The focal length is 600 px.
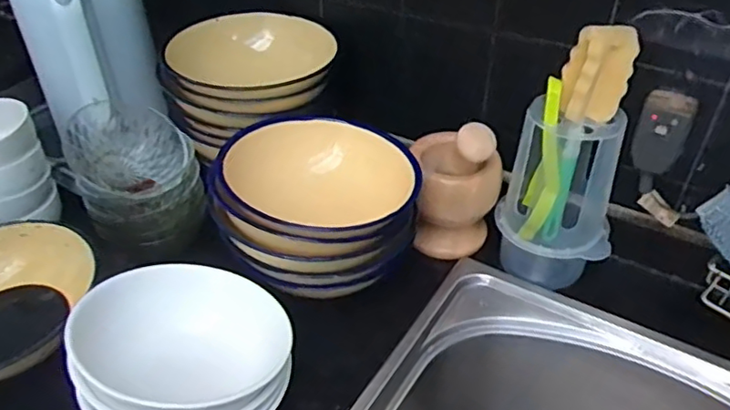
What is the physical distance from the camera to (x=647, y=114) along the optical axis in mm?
550

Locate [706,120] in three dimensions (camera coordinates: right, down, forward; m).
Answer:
(0.308, -0.076, 0.553)

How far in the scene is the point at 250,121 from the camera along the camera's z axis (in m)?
0.638

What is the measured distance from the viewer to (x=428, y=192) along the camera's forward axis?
0.615 meters

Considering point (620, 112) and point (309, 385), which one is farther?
point (309, 385)

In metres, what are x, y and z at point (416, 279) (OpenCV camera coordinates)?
(0.058, 0.083, 0.676)

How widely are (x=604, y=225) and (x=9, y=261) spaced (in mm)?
599

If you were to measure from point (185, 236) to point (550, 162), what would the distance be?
38.2 cm

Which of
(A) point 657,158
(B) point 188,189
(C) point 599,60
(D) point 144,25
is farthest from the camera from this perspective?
(D) point 144,25

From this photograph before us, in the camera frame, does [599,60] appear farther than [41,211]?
No

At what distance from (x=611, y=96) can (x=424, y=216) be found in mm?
211

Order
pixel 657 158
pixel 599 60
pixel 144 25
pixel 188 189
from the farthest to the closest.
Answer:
pixel 144 25 > pixel 188 189 > pixel 657 158 > pixel 599 60

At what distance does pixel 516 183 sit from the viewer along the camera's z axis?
603mm

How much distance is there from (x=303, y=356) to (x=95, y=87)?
40.0 cm

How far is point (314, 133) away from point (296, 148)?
0.025 meters

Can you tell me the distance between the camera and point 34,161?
0.636 metres

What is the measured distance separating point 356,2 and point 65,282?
441mm

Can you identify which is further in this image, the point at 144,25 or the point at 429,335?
the point at 144,25

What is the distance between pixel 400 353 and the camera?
563 mm

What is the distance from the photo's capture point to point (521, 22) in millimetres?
605

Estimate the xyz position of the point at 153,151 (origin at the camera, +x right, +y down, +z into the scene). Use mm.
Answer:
(-236, -59, 672)

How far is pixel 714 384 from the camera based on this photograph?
562 mm

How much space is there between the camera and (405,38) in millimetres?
707
